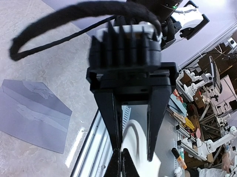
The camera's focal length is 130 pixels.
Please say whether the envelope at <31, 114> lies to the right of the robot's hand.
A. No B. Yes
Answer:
A
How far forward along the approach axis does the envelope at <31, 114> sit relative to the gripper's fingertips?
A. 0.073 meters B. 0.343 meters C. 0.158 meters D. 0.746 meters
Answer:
C
